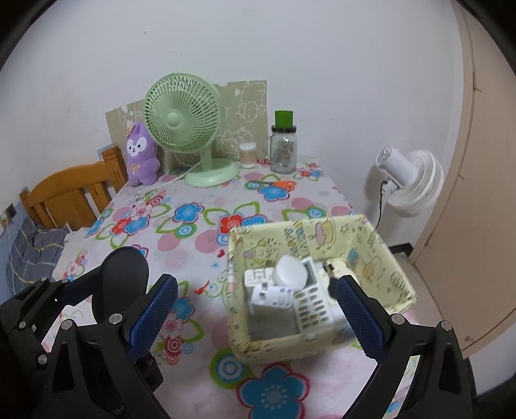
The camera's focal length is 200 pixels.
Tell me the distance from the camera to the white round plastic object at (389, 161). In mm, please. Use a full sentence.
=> Looking through the camera, the white round plastic object at (389, 161) is about 541 millimetres away.
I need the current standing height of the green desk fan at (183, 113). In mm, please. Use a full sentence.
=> The green desk fan at (183, 113) stands 300 millimetres high.
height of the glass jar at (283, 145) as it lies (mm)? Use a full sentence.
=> In this pose, the height of the glass jar at (283, 145) is 121 millimetres.
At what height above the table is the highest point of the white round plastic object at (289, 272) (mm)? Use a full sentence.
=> Measured up from the table, the highest point of the white round plastic object at (289, 272) is at 69 millimetres.
